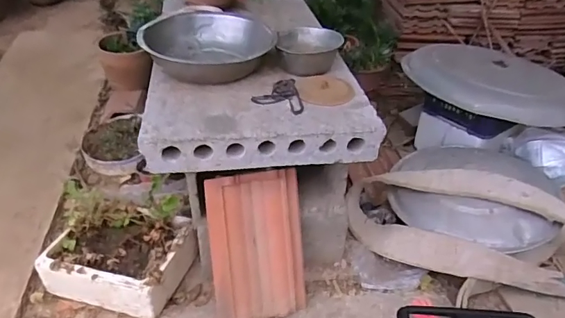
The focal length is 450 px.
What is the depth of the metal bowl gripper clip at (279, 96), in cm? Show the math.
Edges: (252, 96), (303, 111)
True span ≈ 11.9 cm
Apparent span = √((303 - 252)² + (111 - 96)²) = 53 px
Depth = focal length · true span / apparent span = 450 · 11.9 / 53 = 101.0 cm
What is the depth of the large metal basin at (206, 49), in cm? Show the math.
Edges: (136, 31), (274, 46)
True span ≈ 34.3 cm
Apparent span = √((274 - 136)² + (46 - 31)²) = 139 px
Depth = focal length · true span / apparent span = 450 · 34.3 / 139 = 111.0 cm
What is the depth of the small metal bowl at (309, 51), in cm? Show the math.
Edges: (275, 45), (342, 45)
True span ≈ 16.5 cm
Apparent span = 342 - 275 = 67 px
Depth = focal length · true span / apparent span = 450 · 16.5 / 67 = 110.8 cm
